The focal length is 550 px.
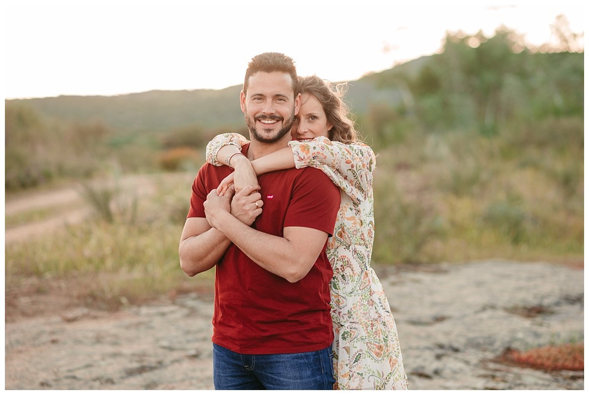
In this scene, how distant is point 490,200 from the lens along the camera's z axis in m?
11.9

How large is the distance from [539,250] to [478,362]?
5901 millimetres

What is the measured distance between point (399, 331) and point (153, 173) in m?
12.9

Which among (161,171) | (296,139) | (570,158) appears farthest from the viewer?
(161,171)

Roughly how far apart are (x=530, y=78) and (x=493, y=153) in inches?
556

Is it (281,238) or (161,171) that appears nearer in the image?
(281,238)

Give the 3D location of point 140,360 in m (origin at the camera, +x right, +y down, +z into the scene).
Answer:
(-1.38, 1.47, 4.89)

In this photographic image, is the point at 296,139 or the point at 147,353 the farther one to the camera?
the point at 147,353

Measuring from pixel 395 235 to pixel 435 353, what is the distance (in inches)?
153

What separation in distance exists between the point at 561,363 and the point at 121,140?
3845cm

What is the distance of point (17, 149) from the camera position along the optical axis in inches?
582

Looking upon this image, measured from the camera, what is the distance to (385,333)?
2.32 m

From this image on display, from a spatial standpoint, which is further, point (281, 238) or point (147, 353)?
point (147, 353)

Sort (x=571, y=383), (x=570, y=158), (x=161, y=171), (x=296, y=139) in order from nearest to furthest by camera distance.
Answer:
1. (x=296, y=139)
2. (x=571, y=383)
3. (x=570, y=158)
4. (x=161, y=171)

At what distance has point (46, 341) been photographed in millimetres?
5273

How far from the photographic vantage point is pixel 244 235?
2.08 meters

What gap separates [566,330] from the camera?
5.64 m

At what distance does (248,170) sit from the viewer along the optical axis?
2207 mm

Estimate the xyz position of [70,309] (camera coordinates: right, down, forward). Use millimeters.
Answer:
(-2529, 1263, 6152)

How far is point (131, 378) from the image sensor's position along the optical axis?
450 cm

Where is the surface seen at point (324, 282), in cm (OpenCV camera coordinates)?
(12, 35, 223)

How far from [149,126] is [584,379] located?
155 ft

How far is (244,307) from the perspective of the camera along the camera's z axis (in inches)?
85.2
